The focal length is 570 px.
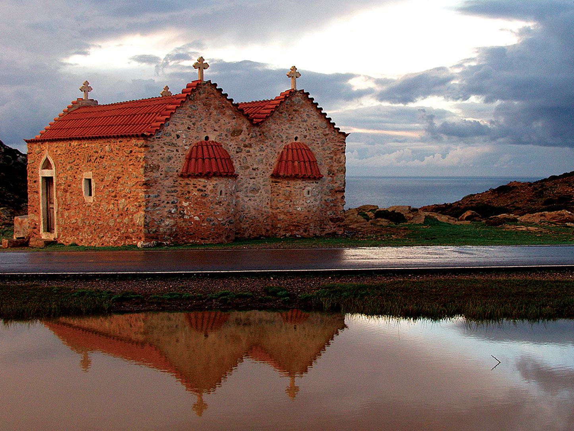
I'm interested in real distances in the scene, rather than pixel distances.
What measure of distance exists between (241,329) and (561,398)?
5.39 metres

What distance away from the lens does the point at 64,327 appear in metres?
10.6

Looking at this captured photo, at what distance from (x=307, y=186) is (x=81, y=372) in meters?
15.0

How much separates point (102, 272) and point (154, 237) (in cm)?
594

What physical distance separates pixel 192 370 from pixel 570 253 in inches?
510

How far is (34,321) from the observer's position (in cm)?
1107

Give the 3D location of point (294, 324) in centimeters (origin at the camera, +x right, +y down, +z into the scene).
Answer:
(15, 203, 1065)

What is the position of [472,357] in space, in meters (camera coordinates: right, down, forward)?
(2.91, 2.23, 8.80)

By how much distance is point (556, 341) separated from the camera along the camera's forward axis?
373 inches

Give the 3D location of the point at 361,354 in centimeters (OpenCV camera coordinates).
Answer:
(119, 222, 906)

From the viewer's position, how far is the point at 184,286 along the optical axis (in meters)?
12.9

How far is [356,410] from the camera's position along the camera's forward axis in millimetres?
7033

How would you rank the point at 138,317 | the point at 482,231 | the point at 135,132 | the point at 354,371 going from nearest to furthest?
1. the point at 354,371
2. the point at 138,317
3. the point at 135,132
4. the point at 482,231

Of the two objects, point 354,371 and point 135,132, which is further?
point 135,132

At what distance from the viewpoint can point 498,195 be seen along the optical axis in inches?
2104

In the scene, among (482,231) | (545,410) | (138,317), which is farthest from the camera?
(482,231)

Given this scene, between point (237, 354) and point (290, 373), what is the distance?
1135 millimetres

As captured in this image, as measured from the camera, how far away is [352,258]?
16.1 meters

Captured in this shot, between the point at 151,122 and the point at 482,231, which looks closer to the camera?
the point at 151,122

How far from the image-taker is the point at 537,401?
7.15 m

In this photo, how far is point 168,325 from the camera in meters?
10.6

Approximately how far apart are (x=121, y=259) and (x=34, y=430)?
396 inches

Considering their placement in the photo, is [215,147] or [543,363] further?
[215,147]
